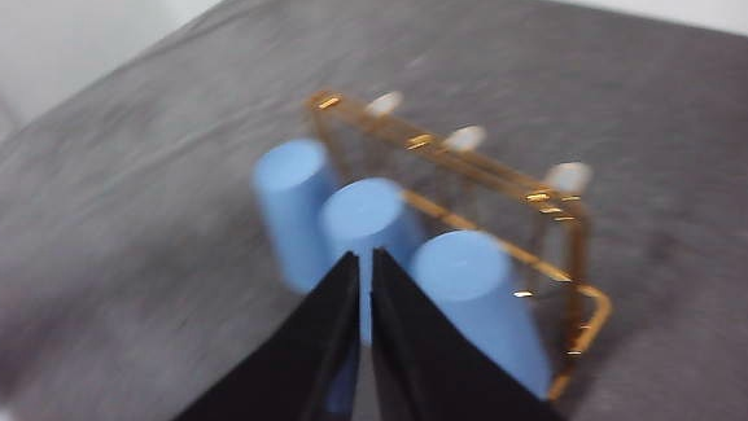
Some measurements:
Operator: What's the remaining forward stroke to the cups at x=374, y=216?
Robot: Close to 24.1 centimetres.
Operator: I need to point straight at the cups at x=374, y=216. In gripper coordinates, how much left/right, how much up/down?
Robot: Shift 0.7 centimetres right and 12.4 centimetres down.
